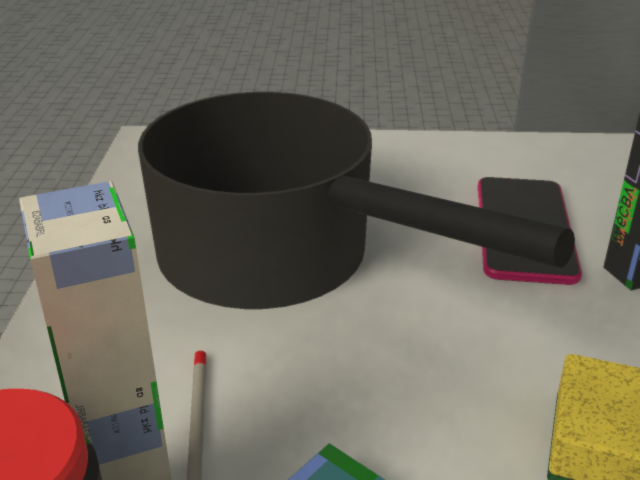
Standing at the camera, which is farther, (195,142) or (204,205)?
(195,142)

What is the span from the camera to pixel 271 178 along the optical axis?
69.5 cm

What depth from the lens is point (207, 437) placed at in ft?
1.535

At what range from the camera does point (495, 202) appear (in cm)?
67.7

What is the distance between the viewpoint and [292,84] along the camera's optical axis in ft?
10.826

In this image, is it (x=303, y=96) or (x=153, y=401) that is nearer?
(x=153, y=401)

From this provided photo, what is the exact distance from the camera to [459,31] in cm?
385.0

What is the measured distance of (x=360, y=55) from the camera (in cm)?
358.0

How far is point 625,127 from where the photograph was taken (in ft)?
8.766

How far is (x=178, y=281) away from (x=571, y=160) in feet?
1.306

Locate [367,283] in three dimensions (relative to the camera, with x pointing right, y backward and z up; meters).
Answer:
(0.035, -0.594, -0.032)

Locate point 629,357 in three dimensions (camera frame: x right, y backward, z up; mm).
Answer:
(203, -526, -77)

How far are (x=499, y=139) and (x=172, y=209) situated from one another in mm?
384

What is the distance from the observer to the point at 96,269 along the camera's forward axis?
308 millimetres

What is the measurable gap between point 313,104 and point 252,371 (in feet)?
0.780

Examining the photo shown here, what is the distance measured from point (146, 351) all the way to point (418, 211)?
0.206 m

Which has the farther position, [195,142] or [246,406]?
[195,142]
